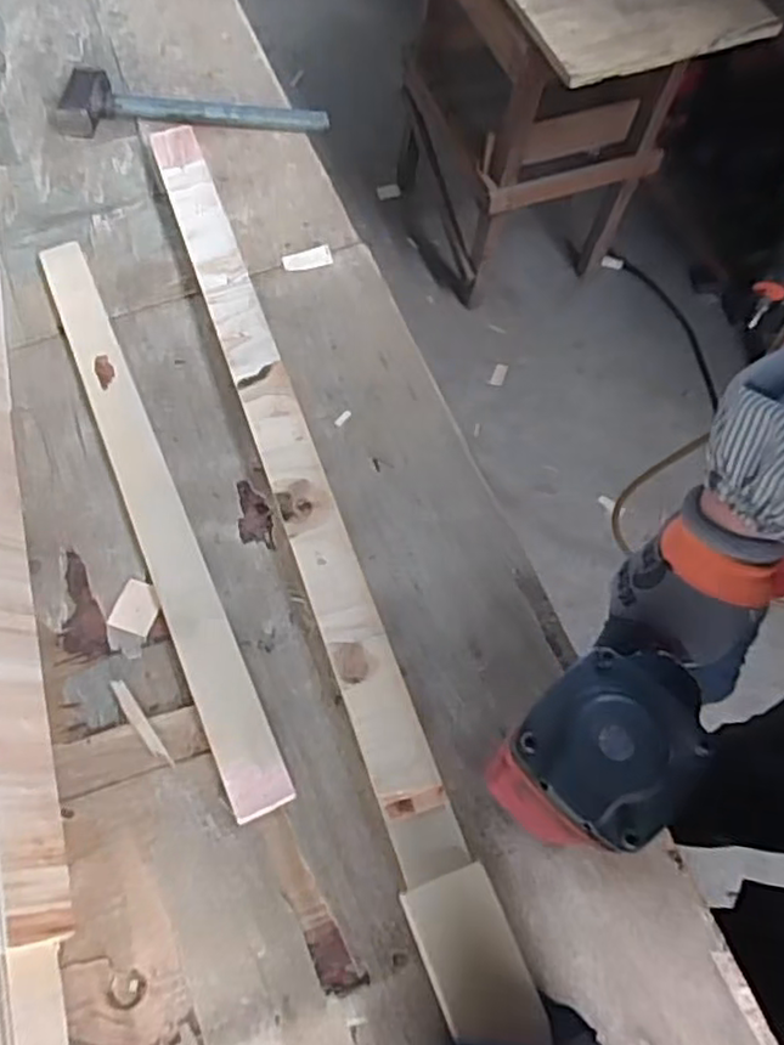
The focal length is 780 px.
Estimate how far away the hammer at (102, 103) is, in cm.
91.8
